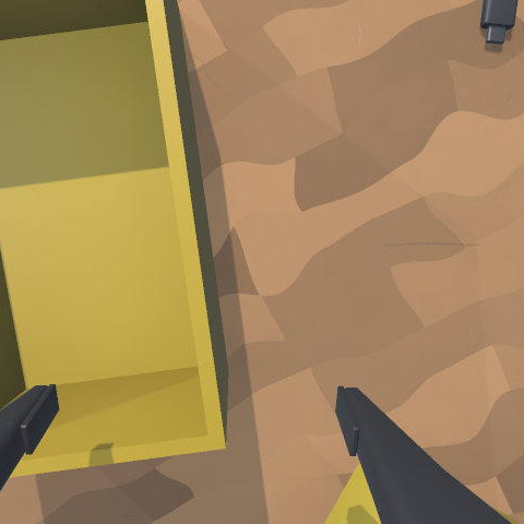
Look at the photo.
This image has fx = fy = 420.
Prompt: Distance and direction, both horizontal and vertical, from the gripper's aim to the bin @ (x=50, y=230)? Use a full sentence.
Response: In its own frame, the gripper should go toward the bin @ (x=50, y=230) by 7.8 cm left and 1.9 cm up.

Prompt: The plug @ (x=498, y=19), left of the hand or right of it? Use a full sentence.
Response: To line up with the plug @ (x=498, y=19), the gripper must shift right.

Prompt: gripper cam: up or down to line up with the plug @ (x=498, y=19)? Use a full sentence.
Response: To face the plug @ (x=498, y=19) head-on, the arm should shift in its camera frame up.

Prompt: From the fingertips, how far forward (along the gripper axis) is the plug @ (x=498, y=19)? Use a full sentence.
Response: In the gripper's forward direction, the gap from the tips to the plug @ (x=498, y=19) measures 12.3 cm.

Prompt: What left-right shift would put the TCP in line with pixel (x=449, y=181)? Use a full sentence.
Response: The left-right offset of pixel (x=449, y=181) with respect to the end effector is 11.3 cm right.

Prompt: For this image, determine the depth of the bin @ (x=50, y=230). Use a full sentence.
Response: Along the camera's viewing axis, the bin @ (x=50, y=230) is 20.0 cm out.

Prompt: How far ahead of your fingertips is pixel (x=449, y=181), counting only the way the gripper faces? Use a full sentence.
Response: The axial distance from the jaws to pixel (x=449, y=181) is 11.1 cm.

